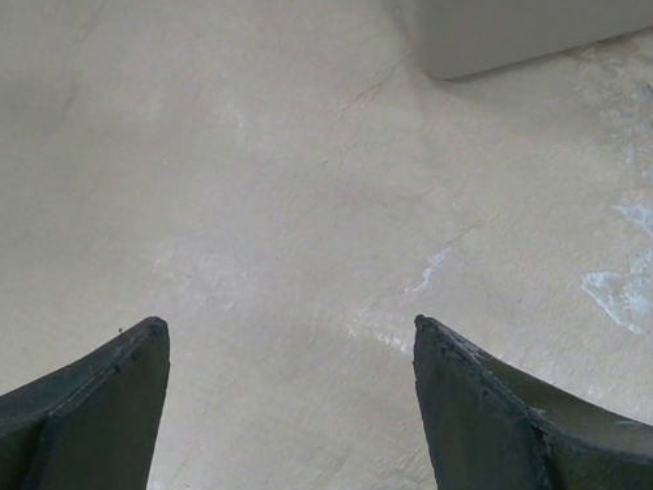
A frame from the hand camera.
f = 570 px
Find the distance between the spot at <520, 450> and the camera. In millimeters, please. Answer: About 81 millimeters
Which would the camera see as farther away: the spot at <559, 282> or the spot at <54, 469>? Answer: The spot at <559, 282>
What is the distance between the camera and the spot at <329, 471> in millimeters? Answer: About 256 millimeters
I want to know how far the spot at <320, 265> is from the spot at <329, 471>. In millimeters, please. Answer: About 94 millimeters
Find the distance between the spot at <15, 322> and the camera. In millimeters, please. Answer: About 288 millimeters
